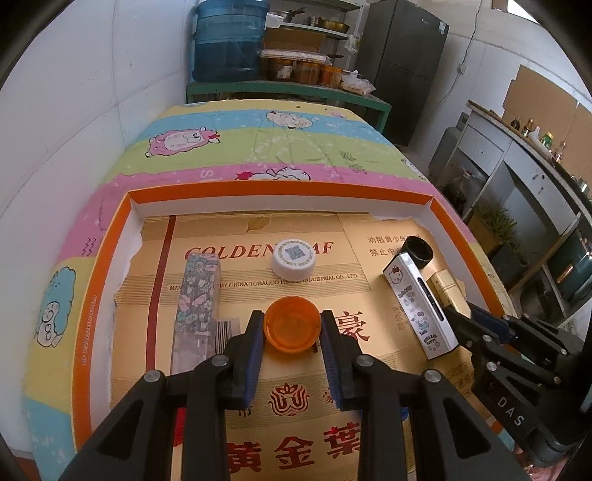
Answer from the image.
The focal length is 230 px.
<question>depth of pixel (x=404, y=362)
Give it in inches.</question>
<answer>Roughly 5.0 in.</answer>
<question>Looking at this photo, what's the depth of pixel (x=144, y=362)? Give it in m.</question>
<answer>Roughly 0.101 m.</answer>
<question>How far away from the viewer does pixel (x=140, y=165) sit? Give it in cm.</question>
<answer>Roughly 22.9 cm.</answer>
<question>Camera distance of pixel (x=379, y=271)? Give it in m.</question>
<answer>Roughly 0.170 m.</answer>
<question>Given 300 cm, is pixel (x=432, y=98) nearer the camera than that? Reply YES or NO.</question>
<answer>YES.</answer>
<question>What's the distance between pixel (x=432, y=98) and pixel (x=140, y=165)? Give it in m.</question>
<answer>Roughly 2.354 m.</answer>
